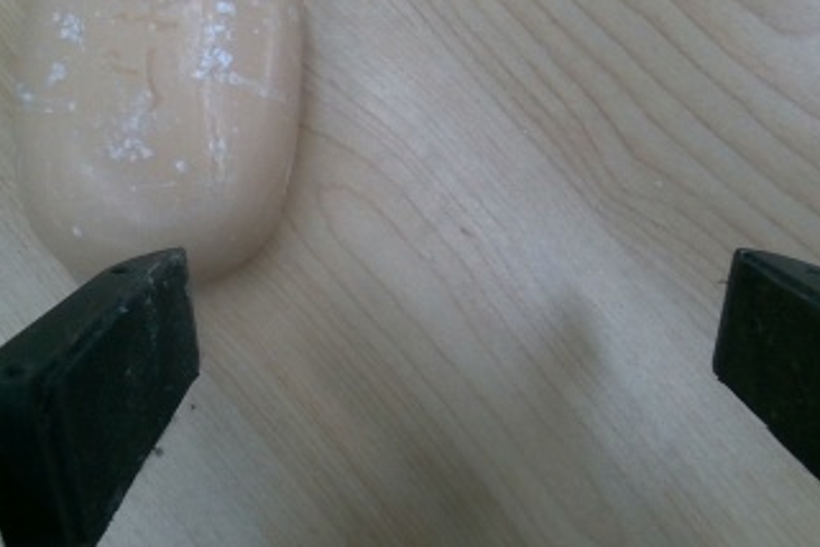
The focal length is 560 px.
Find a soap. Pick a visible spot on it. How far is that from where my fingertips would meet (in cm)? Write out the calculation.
Where the fingertips would meet: at (454, 272), depth: about 11.2 cm
Soap: at (162, 62), depth: about 10.7 cm
Ahead = object depth - fingertip depth = 10.7 - 11.2 = -0.5 cm
Right of the fingertips: about -5.7 cm
Down from the fingertips: about -4.1 cm
Total distance = sqrt(ahead^2 + right^2 + down^2) = sqrt((-0.5)^2 + (-5.7)^2 + (-4.1)^2) = 7.0 cm
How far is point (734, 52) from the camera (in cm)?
14.2
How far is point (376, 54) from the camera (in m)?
0.138
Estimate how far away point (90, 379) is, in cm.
6.4
